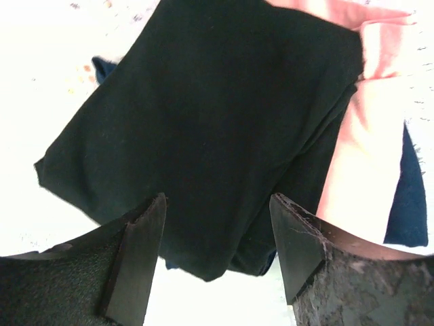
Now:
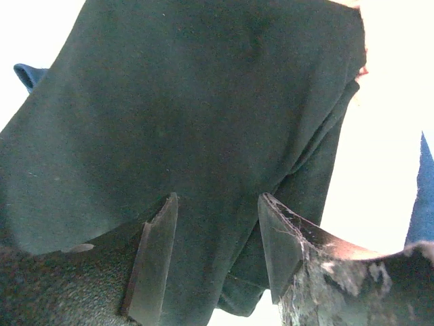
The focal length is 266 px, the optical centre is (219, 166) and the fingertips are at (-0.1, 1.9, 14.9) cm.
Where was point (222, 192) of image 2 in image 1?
[246, 164]
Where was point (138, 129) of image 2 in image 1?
[184, 110]
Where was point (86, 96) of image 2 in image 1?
[149, 81]
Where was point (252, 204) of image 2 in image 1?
[269, 177]
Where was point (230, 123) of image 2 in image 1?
[256, 111]
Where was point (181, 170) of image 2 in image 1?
[214, 145]
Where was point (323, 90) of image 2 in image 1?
[328, 89]
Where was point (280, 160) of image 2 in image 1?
[293, 141]
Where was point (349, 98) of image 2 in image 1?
[349, 97]
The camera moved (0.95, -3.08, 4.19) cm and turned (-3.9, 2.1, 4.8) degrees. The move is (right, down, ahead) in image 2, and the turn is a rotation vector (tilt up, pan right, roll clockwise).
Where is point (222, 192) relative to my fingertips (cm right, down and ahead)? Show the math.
In image 1: (246, 164)
Lens distortion: small
Corrected for the turn = (246, 164) rotated by (3.9, -2.1, -4.8) degrees = (235, 144)
Disparity in y = 144 − 192 = -48 px
Pixels from centre = 144 − 166 = -22 px
Depth = (focal length × move down − pixels from centre × move ahead) ÷ disparity = (266 × (-3.08) − (-22) × 4.19) ÷ (-48) = (-819.28 − (-92.18)) ÷ (-48) = -727.1 ÷ (-48) = 15.1 cm
Right of the camera = (x − centre x) × depth ÷ focal length = (222 − 219) × 15.1 ÷ 266 = 0.2 cm
Down from the camera = (y − centre y) × depth ÷ focal length = (192 − 166) × 15.1 ÷ 266 = 1.5 cm
Offset = (right, down, depth) − fingertips = (0.2, 1.5, 15.1) − (-0.1, 1.9, 14.9) = (0.3, -0.4, 0.2) cm
Is that point where the fingertips would close? yes
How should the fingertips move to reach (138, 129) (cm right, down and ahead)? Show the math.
In image 1: (184, 110)
Lens distortion: small
Corrected for the turn = (184, 110) rotated by (3.9, -2.1, -4.8) degrees = (168, 94)
Disparity in y = 94 − 129 = -35 px
Pixels from centre = 94 − 166 = -72 px
Depth = (focal length × move down − pixels from centre × move ahead) ÷ disparity = (266 × (-3.08) − (-72) × 4.19) ÷ (-35) = (-819.28 − (-301.68)) ÷ (-35) = -517.6 ÷ (-35) = 14.8 cm
Right of the camera = (x − centre x) × depth ÷ focal length = (138 − 219) × 14.8 ÷ 266 = -4.5 cm
Down from the camera = (y − centre y) × depth ÷ focal length = (129 − 166) × 14.8 ÷ 266 = -2.1 cm
Offset = (right, down, depth) − fingertips = (-4.5, -2.1, 14.8) − (-0.1, 1.9, 14.9) = (-4.4, -4.0, -0.1) cm
Is that point where the fingertips would close? no
